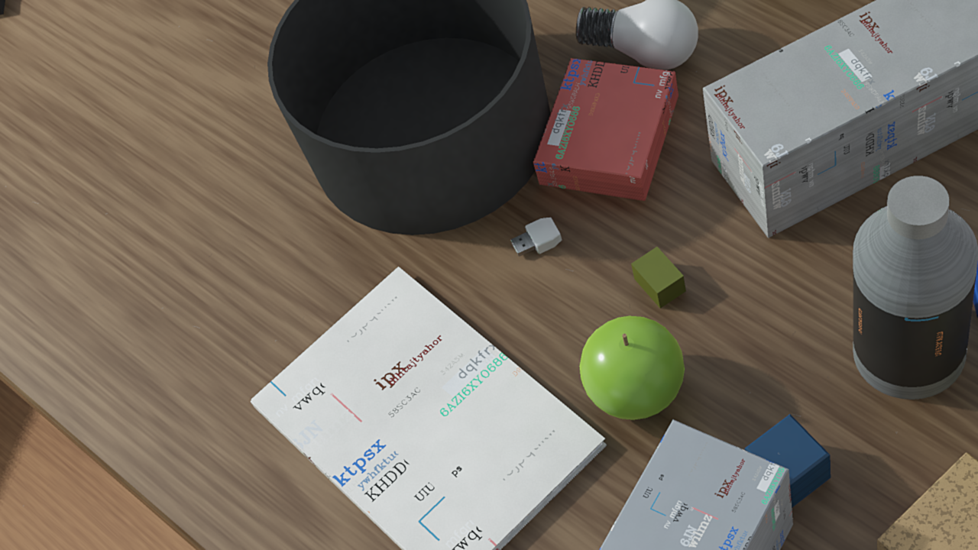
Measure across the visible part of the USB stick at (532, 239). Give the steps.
Physical size ≈ 2.9 cm
Edges: (514, 248), (556, 228)
Size in pixels = √((556 - 514)² + (248 - 228)²) = 47 px
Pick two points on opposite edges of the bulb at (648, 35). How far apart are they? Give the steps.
Physical size ≈ 8.2 cm
Edges: (576, 35), (697, 35)
Size in pixels = 697 - 576 = 121 px
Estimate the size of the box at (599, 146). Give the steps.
Physical size ≈ 9.0 cm
Edges: (586, 191), (625, 65)
Size in pixels = √((625 - 586)² + (191 - 65)²) = 132 px
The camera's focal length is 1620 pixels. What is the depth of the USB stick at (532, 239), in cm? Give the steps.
Distance from the camera = focal length · physical size / size in pixels = 1620 · 2.9 / 47 = 100.0 cm
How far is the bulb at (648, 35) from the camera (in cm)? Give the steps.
Distance from the camera = focal length · physical size / size in pixels = 1620 · 8.2 / 121 = 109.8 cm
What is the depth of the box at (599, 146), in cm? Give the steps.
Distance from the camera = focal length · physical size / size in pixels = 1620 · 9.0 / 132 = 110.5 cm
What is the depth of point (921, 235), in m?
0.816
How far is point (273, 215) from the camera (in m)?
1.085
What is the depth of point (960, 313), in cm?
86.3
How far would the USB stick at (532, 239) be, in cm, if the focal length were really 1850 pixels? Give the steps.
Distance from the camera = focal length · physical size / size in pixels = 1850 · 2.9 / 47 = 114.1 cm
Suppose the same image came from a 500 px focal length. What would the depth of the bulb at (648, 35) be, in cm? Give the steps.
Distance from the camera = focal length · physical size / size in pixels = 500 · 8.2 / 121 = 33.9 cm
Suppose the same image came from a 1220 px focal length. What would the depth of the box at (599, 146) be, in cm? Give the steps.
Distance from the camera = focal length · physical size / size in pixels = 1220 · 9.0 / 132 = 83.2 cm
